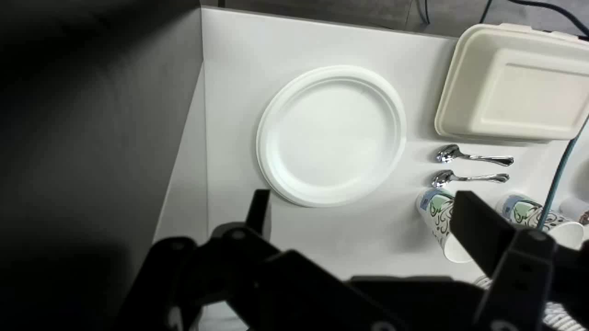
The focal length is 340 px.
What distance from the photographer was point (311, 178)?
1.719 feet

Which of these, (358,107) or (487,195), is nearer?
(358,107)

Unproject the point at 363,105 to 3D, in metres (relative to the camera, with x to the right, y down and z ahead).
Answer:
(0.094, -0.087, 0.479)

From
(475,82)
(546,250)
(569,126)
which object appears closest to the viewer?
(546,250)

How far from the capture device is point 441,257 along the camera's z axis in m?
0.675

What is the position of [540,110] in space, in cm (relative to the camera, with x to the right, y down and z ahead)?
(33.4, -7.7, 46.4)

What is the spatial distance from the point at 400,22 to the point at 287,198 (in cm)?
95.8

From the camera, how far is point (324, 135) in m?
0.492

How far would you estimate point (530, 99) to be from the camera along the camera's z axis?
1.482 feet

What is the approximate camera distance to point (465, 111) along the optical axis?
0.449 meters

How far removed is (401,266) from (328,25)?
1.558 feet

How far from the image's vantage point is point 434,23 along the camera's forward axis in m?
1.224

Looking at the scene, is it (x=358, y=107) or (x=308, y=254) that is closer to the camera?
(x=358, y=107)

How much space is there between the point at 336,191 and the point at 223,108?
0.712 ft

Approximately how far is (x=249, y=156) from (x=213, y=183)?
69 millimetres

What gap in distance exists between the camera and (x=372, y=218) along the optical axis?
0.589 m

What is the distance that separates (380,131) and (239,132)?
0.208 meters

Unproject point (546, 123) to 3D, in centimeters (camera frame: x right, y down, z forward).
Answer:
(35.2, -6.1, 47.7)

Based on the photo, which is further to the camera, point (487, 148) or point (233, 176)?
point (487, 148)

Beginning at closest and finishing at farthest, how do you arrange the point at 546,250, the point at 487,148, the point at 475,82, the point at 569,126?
the point at 546,250 < the point at 475,82 < the point at 569,126 < the point at 487,148

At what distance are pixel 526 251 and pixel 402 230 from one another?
0.533 m

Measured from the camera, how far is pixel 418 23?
47.79 inches

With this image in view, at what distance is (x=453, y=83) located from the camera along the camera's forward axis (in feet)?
1.498
